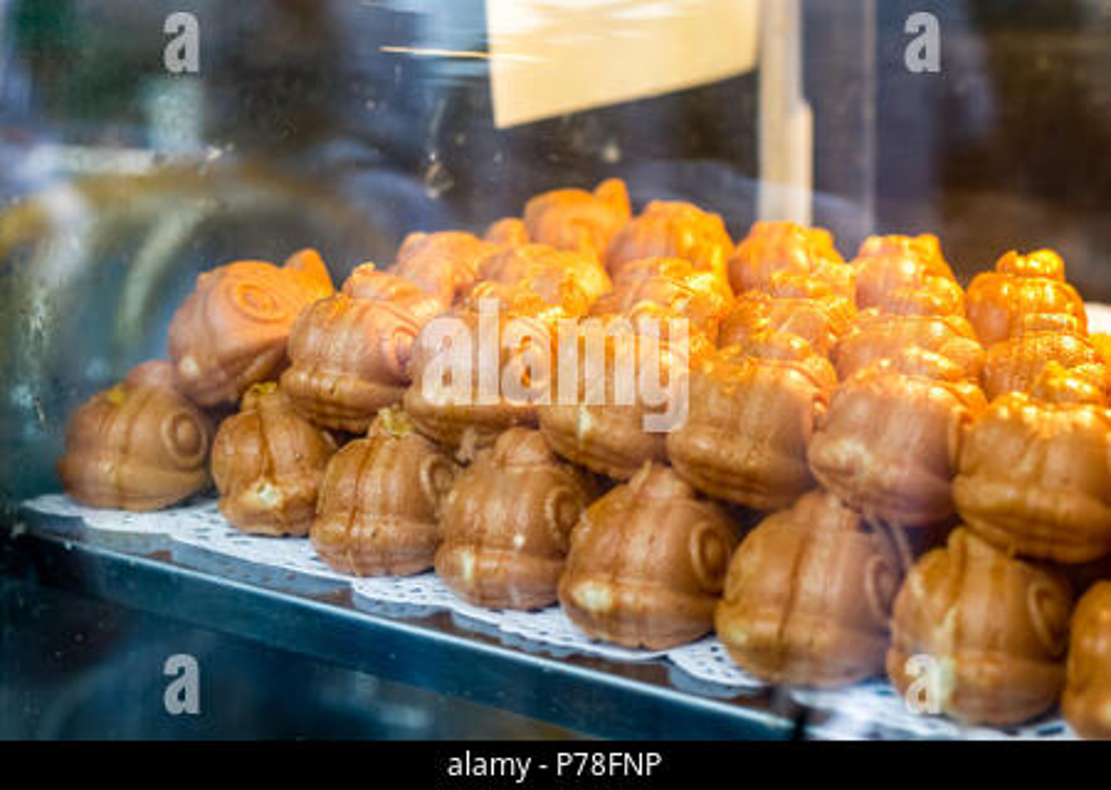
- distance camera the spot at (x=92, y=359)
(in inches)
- 35.9 inches.
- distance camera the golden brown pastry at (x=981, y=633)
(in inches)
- 25.2 inches.
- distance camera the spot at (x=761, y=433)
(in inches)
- 27.1 inches.
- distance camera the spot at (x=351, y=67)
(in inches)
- 37.6 inches.
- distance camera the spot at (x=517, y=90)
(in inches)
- 37.6 inches.
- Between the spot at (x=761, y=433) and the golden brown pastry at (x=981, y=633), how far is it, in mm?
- 113 millimeters.
